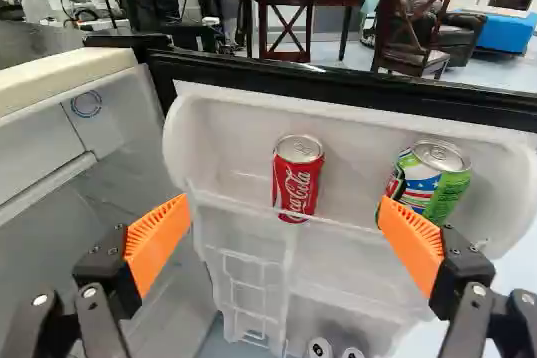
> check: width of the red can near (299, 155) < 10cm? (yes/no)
Yes.
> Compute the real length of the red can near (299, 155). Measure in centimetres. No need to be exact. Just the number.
9
